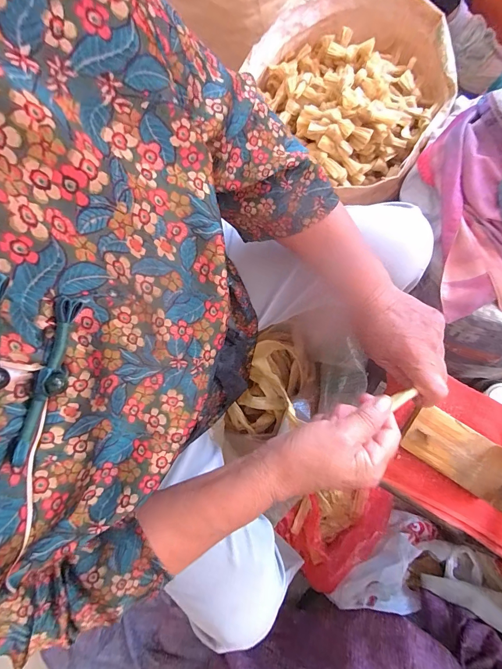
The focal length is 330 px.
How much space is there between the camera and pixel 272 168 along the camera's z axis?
277 mm

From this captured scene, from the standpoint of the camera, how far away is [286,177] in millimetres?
296

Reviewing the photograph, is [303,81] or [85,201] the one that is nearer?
[85,201]

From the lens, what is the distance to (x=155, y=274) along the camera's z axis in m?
0.191

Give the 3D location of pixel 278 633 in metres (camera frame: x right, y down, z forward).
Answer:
(0.052, 0.563, 0.612)

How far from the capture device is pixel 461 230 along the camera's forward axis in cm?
39.6

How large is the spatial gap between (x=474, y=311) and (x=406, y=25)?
1.636ft

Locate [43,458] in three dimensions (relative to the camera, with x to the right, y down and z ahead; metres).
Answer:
(-0.107, 0.064, 0.172)

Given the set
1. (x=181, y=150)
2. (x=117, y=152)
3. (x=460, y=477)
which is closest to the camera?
(x=117, y=152)

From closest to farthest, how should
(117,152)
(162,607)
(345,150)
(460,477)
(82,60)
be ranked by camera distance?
(82,60), (117,152), (460,477), (345,150), (162,607)

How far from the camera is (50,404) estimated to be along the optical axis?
168 millimetres

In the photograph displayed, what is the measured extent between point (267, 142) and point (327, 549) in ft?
2.447

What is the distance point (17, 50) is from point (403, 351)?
31.8cm

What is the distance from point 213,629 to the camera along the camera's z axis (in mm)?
345

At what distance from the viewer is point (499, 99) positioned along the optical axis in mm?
372

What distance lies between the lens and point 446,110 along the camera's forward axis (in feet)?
1.629

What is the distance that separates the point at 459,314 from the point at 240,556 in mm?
396

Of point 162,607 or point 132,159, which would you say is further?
point 162,607

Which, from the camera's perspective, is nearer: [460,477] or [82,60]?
[82,60]

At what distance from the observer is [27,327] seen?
14.5cm

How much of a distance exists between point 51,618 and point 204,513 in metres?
0.121

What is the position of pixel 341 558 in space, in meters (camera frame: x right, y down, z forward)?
(0.182, 0.451, 0.655)

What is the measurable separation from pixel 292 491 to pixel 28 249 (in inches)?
9.05
